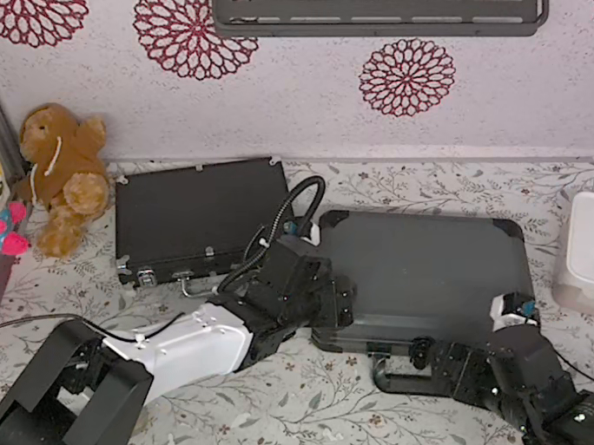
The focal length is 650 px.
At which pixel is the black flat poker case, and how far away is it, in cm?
(182, 222), 108.7 cm
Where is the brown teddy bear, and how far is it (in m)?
(68, 168), 1.114 m
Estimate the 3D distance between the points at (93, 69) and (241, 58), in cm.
25.8
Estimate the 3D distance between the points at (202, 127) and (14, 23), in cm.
36.1
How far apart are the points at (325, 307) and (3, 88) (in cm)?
72.3
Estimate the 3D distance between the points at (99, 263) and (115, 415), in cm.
65.2
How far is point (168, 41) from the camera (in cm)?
108.2
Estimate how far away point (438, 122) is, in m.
1.234
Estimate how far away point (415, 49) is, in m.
1.106
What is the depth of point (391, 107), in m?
1.201
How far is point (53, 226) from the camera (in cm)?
105.4
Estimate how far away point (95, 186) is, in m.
1.002
